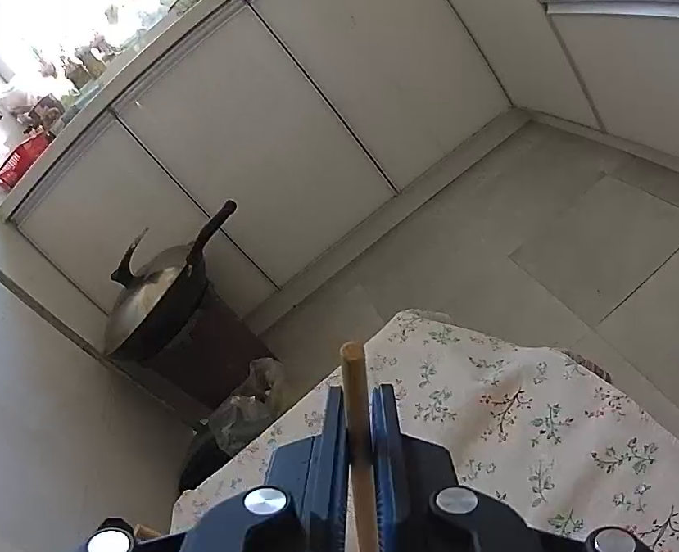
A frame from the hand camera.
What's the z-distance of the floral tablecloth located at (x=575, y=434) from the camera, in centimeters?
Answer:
38.0 cm
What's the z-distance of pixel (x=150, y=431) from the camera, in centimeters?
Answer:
110.3 cm
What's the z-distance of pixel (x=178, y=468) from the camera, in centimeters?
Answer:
109.1 cm
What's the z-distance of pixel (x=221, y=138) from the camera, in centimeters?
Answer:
115.0 cm
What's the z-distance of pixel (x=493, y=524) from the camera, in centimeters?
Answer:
6.9 cm
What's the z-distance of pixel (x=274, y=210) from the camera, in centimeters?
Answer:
126.1 cm
